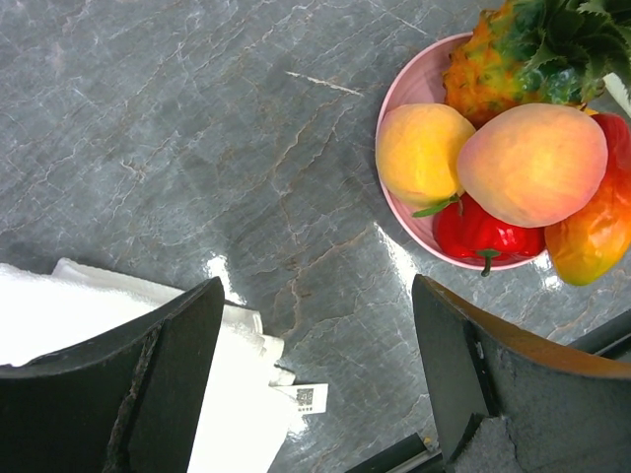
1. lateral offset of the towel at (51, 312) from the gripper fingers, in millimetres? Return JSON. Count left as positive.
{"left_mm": 177}
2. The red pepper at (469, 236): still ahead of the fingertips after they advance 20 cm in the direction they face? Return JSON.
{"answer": false}
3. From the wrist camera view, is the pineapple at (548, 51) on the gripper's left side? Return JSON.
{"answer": false}
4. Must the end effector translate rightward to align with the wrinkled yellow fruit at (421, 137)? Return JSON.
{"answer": true}
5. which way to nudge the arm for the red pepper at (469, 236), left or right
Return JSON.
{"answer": "right"}
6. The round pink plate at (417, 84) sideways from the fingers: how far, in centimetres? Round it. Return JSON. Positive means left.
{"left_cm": -8}
